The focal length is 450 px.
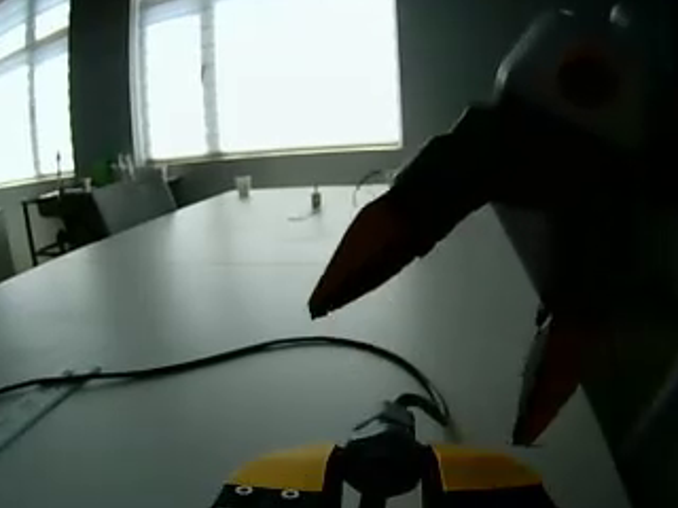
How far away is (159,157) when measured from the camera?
2.887 meters

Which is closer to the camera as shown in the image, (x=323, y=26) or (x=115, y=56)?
(x=323, y=26)

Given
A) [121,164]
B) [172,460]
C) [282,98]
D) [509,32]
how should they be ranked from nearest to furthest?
[172,460]
[509,32]
[282,98]
[121,164]

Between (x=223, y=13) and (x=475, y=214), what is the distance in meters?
2.190

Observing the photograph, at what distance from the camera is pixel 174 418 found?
41.7cm

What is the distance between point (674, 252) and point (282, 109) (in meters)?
2.409

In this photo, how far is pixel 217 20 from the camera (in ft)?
8.227

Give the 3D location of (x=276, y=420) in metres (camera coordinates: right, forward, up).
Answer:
(-0.063, 0.412, -0.161)

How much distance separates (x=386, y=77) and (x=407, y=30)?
0.291 m

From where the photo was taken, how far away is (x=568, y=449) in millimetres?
318

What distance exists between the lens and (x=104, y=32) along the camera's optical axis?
2686 mm

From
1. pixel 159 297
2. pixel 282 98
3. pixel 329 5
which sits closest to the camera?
pixel 159 297

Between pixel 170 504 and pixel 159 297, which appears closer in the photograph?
pixel 170 504

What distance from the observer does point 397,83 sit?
2280 mm

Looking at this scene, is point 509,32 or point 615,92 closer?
point 615,92

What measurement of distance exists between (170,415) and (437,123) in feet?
7.004

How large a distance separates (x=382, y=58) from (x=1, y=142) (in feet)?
12.263

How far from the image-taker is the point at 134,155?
9.342 ft

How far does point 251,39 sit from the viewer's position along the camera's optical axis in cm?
248.3

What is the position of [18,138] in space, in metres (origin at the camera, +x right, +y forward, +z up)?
(-3.018, 3.299, 1.039)

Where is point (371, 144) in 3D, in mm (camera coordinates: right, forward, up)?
(178, 2454, 610)

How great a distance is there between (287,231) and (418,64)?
1.474 m

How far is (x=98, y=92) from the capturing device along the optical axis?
2.824 meters
